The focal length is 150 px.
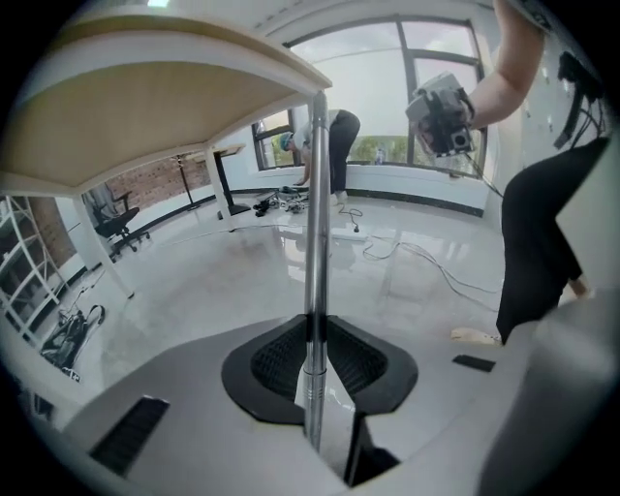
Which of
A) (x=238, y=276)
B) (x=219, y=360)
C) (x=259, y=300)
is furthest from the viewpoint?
(x=238, y=276)

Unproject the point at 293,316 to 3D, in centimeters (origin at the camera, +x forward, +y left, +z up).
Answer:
(45.1, 6.6, -22.5)

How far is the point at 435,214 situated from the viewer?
3.540 feet

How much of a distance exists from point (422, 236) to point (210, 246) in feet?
4.671

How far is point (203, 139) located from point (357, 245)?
44.73 inches

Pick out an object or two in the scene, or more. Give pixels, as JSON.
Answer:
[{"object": "pole", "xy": [314, 271]}]

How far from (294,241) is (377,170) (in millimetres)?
1268

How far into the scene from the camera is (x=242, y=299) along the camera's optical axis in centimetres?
51.9

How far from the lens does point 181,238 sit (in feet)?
3.621

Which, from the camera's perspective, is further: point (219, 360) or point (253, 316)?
point (253, 316)

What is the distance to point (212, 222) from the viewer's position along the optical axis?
138.1cm

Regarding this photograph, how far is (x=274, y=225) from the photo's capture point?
1109 millimetres

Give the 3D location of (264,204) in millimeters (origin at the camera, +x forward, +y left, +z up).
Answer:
(1411, 488, 435)

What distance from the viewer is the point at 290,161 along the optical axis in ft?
7.125

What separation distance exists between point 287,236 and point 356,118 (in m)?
1.186

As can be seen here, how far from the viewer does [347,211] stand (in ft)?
4.006

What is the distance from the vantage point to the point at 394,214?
3.650 ft

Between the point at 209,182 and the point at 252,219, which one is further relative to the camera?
the point at 209,182
